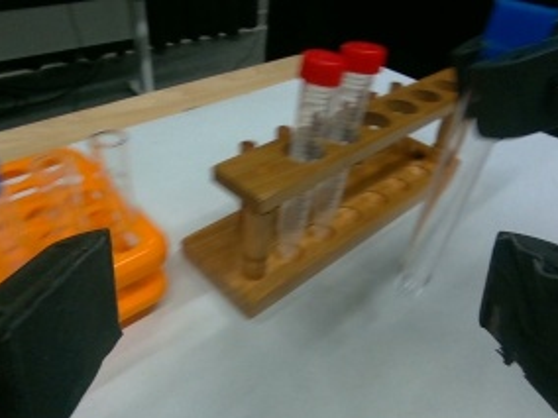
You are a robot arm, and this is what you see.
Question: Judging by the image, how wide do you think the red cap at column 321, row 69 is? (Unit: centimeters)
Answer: 1.9 centimeters

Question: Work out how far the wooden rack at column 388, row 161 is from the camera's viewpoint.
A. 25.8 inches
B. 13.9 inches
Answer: B

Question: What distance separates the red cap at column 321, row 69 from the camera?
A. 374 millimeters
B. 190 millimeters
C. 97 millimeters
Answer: B

